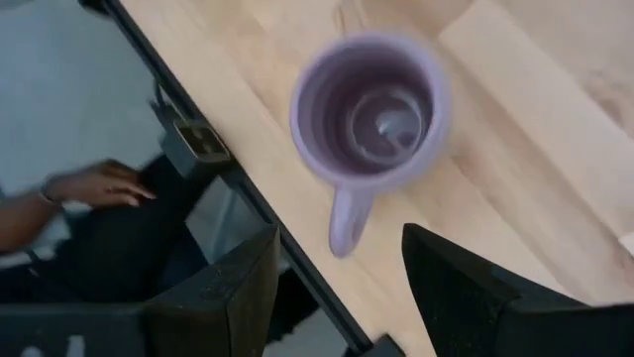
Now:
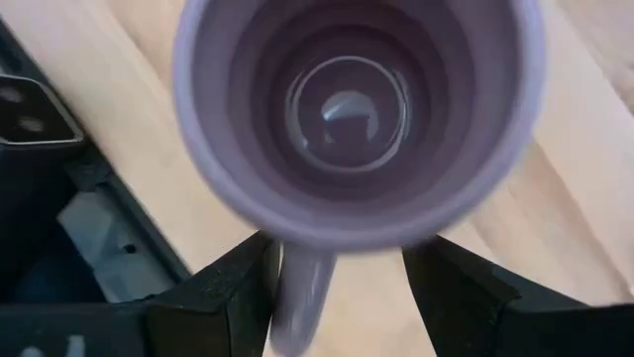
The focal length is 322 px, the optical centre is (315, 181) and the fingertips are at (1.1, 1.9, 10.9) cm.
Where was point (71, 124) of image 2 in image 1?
[224, 147]
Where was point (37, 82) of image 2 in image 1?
[206, 126]
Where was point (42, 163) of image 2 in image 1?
[212, 169]
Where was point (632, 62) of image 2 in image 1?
[597, 71]
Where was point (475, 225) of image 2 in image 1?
[485, 195]
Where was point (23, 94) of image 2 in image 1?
[202, 134]
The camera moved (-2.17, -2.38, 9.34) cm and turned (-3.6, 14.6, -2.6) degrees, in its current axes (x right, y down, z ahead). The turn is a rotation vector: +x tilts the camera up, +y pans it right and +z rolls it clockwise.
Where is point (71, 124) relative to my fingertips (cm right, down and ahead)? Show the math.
Same point in image 1: (224, 147)
Lens distortion: small
Without the rotation = (224, 147) rotated by (3.6, -14.6, 2.6) degrees = (127, 114)
Parallax in x = 127 − 71 = 56 px
Pixels from centre = 127 − 315 = -188 px
Depth = (focal length × move right − pixels from centre × move ahead) / parallax = (322 × (-2.17) − (-188) × 9.34) / 56 = (-698.74 − (-1755.92)) / 56 = 1057.18 / 56 = 18.9 cm
Right of the camera ≈ -14.5 cm
Down from the camera ≈ -3.4 cm
Offset = (right, down, depth) − fingertips = (-14.5, -3.4, 18.9) − (1.1, 1.9, 10.9) = (-15.6, -5.3, 8.0) cm
Between the fingers? no
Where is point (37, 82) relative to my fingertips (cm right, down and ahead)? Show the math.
Same point in image 1: (206, 126)
Lens distortion: small
Without the rotation = (206, 126) rotated by (3.6, -14.6, 2.6) degrees = (105, 88)
Parallax in x = 105 − 37 = 68 px
Pixels from centre = 105 − 315 = -210 px
Depth = (focal length × move right − pixels from centre × move ahead) / parallax = (322 × (-2.17) − (-210) × 9.34) / 68 = (-698.74 − (-1961.4)) / 68 = 1262.66 / 68 = 18.6 cm
Right of the camera ≈ -16.3 cm
Down from the camera ≈ -5.7 cm
Offset = (right, down, depth) − fingertips = (-16.3, -5.7, 18.6) − (1.1, 1.9, 10.9) = (-17.4, -7.6, 7.7) cm
Between the fingers? no
